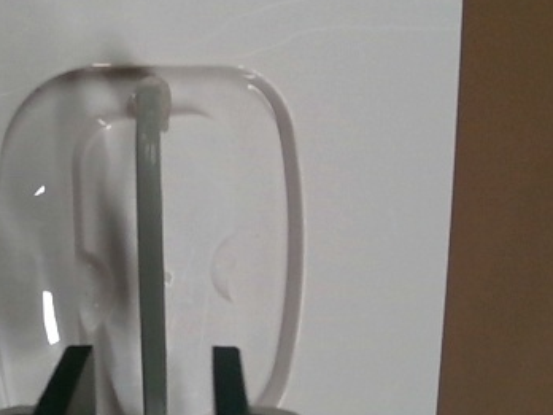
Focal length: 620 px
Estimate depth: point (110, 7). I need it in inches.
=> The distance between the lens and point (110, 7) is 7.1 inches.
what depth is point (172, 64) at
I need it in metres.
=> Seen from the camera, point (172, 64) lies at a depth of 0.196 metres.
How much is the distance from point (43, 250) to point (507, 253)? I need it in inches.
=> The real-world distance between point (43, 250) and point (507, 253) is approximately 15.1 inches.
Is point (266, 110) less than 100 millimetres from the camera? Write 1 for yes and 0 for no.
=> 0
